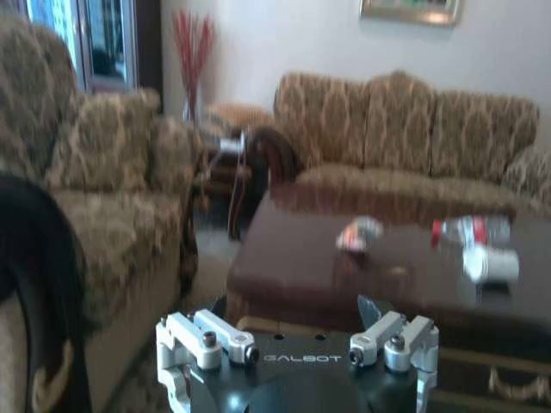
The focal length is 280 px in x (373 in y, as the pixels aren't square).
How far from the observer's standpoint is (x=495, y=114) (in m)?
2.143

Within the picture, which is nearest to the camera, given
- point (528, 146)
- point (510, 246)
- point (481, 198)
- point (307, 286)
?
point (307, 286)

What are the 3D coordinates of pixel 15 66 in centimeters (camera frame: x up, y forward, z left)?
(41.7, 111.4, 105.0)

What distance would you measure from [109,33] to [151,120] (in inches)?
58.54

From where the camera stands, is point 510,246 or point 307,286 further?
point 510,246

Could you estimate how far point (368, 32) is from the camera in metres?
2.423

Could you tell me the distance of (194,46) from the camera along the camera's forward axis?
2.476m

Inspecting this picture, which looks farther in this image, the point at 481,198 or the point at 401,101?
the point at 401,101

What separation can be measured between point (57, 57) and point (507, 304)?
1.827 m

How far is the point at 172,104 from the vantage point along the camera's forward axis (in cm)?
271.3

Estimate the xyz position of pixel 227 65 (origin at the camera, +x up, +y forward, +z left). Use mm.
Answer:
(980, 2593, 477)

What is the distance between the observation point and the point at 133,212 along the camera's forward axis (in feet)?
3.331

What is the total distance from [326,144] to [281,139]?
62.5 centimetres

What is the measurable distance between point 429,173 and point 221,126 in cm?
167.5

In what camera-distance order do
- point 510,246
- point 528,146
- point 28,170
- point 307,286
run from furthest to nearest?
point 528,146 > point 28,170 > point 510,246 > point 307,286

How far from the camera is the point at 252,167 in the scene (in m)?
1.844

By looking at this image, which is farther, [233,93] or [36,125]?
[233,93]

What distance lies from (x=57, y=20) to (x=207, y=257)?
199.9 centimetres

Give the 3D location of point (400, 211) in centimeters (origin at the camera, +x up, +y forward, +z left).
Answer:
(-1.4, 112.1, -49.0)

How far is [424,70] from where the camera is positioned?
2.432 meters

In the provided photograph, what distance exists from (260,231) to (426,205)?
0.806m

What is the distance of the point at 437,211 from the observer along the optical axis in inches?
46.04

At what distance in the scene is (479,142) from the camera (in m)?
2.156
